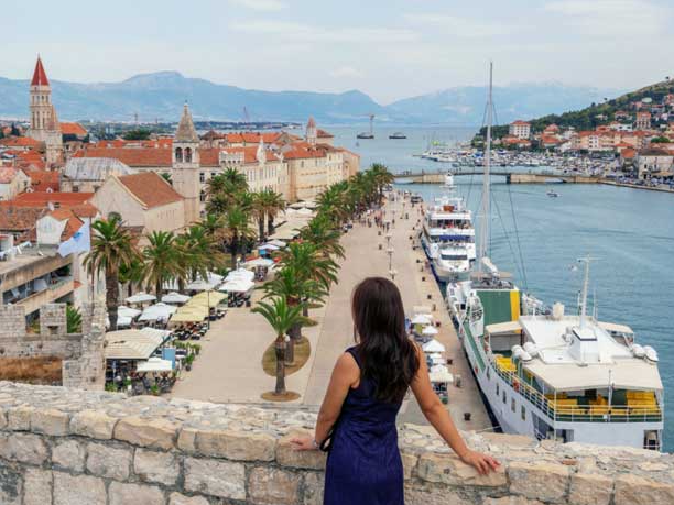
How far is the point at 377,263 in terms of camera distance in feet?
210

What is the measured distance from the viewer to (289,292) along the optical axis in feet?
110

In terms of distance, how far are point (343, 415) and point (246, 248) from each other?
6056 cm

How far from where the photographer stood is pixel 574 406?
2379cm

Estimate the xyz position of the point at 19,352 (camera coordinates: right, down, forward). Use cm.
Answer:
(-727, 229, 1886)

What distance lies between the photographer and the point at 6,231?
4316cm

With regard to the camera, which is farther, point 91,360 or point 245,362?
point 245,362

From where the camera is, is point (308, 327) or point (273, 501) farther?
point (308, 327)

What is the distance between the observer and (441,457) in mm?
4461

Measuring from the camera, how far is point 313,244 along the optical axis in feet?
138

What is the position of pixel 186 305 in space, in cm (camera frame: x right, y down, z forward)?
(-701, 247, 3880)

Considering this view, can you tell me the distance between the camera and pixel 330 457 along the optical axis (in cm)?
428

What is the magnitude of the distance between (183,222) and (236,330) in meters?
36.4

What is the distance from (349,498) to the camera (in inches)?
166

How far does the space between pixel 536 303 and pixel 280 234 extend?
1269 inches

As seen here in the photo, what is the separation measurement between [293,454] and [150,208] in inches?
2368

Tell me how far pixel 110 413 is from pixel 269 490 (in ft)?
3.72

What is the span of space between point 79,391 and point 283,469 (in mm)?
1776

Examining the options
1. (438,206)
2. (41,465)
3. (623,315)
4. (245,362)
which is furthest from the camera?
(438,206)

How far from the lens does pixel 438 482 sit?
4464 mm

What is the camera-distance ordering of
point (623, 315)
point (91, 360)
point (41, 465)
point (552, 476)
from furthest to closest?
point (623, 315) → point (91, 360) → point (41, 465) → point (552, 476)

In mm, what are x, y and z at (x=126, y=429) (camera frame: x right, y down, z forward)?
(-1250, 1052, 4914)

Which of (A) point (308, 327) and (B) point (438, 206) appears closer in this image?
(A) point (308, 327)
